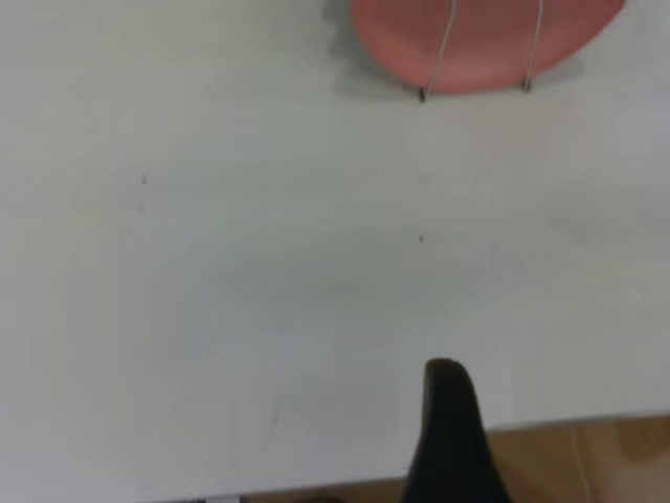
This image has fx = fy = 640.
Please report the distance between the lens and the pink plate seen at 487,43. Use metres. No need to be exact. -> 0.44 m.
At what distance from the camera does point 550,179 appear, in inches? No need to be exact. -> 17 in.
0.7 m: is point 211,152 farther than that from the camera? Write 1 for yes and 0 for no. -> 0
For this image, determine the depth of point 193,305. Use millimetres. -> 392 mm.
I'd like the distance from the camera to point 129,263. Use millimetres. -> 403 mm.
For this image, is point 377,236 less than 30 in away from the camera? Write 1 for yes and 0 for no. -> 1
